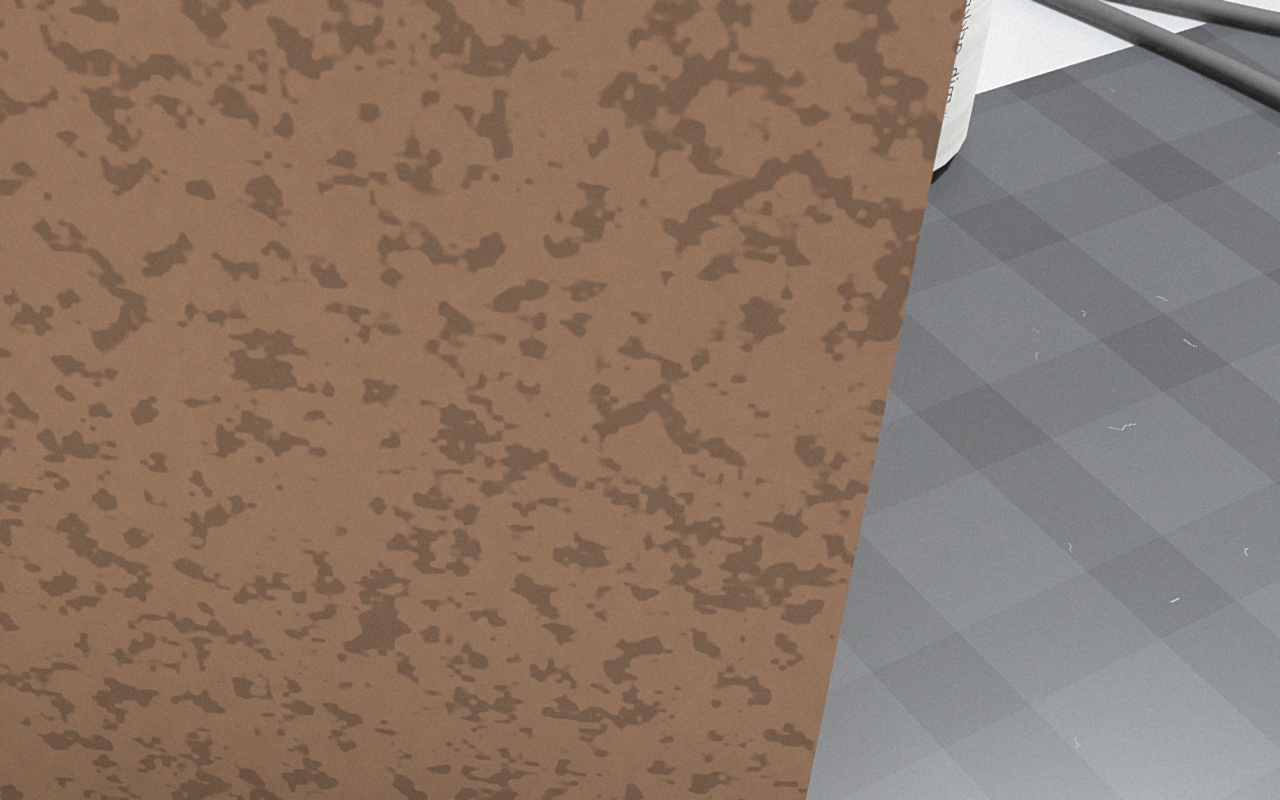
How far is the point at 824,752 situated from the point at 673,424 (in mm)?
175

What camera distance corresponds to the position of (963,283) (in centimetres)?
46.8

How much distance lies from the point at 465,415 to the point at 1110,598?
22.8cm

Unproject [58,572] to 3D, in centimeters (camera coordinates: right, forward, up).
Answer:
(-6.4, 21.3, -1.9)

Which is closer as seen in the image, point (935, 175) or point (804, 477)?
point (804, 477)

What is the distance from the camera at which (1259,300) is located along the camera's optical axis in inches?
18.54

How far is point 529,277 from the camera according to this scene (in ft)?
0.599

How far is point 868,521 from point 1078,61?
0.211m

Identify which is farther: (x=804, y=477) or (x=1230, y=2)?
(x=1230, y=2)

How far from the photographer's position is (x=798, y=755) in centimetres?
22.4

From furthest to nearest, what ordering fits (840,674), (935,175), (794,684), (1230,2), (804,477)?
(1230,2), (935,175), (840,674), (794,684), (804,477)

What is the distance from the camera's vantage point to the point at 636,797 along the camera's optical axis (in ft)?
0.759

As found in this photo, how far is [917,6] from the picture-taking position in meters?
0.161

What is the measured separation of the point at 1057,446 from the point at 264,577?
251 mm

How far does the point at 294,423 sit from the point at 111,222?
0.028m

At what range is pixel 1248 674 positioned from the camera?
1.233ft

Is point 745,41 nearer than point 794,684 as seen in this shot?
Yes

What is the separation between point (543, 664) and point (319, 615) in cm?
2.6

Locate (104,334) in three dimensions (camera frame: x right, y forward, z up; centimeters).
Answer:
(-5.3, 19.1, 0.6)

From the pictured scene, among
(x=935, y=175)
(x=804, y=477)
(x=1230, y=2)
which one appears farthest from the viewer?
(x=1230, y=2)

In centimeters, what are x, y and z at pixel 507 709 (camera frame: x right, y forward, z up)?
(-1.5, 22.3, -3.6)

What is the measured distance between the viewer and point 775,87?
167mm

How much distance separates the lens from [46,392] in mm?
196
